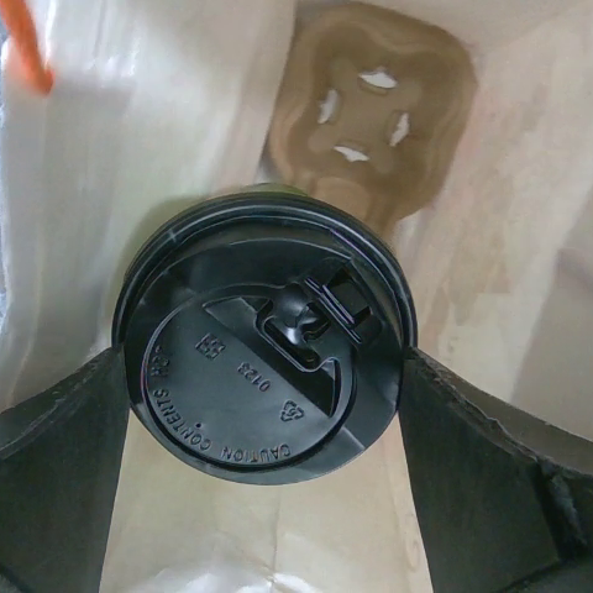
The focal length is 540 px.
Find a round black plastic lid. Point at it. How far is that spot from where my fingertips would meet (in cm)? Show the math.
Where the fingertips would meet: at (264, 358), depth ≈ 15.0 cm
Round black plastic lid: at (263, 321), depth ≈ 14.1 cm
Forward = object depth - fingertip depth = 14.1 - 15.0 = -0.9 cm
Right of the fingertips ≈ 0.0 cm
Down from the fingertips ≈ -1.1 cm
Total distance = √(forward² + right² + down²) = √((-0.9)² + 0.0² + (-1.1)²) = 1.4 cm
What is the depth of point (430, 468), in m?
0.12
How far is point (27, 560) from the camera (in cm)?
8.2
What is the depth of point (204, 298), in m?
0.14
